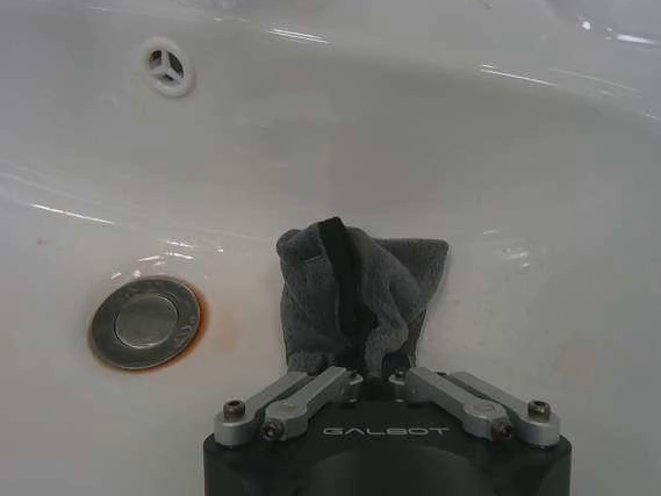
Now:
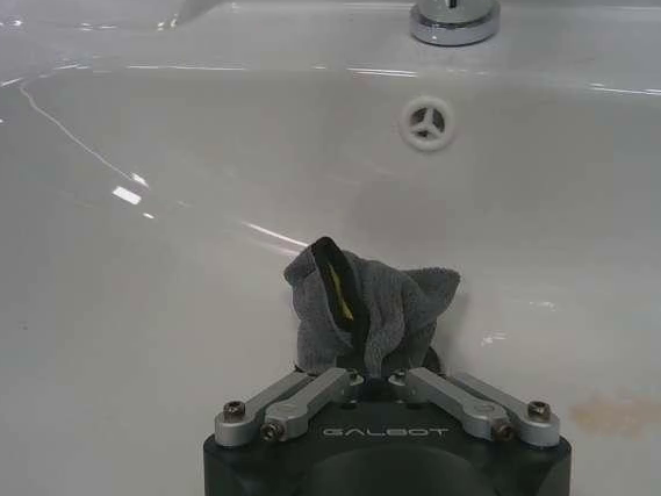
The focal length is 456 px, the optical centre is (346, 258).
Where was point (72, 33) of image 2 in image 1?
out of view
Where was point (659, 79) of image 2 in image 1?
out of view
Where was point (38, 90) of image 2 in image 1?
out of view
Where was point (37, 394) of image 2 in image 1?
out of view
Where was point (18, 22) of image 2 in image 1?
out of view
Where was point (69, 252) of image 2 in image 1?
out of view
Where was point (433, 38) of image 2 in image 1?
out of view
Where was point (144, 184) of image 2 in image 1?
out of view
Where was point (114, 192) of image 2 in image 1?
out of view
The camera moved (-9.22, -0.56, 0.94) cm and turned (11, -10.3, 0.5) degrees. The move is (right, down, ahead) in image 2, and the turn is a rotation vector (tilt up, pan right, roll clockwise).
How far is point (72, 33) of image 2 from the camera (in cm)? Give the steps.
Match in image 1: out of view, so can't triangulate
Estimated depth ≈ 31.9 cm
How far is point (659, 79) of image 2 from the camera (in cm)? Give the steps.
Match in image 1: out of view, so can't triangulate
Estimated depth ≈ 20.5 cm
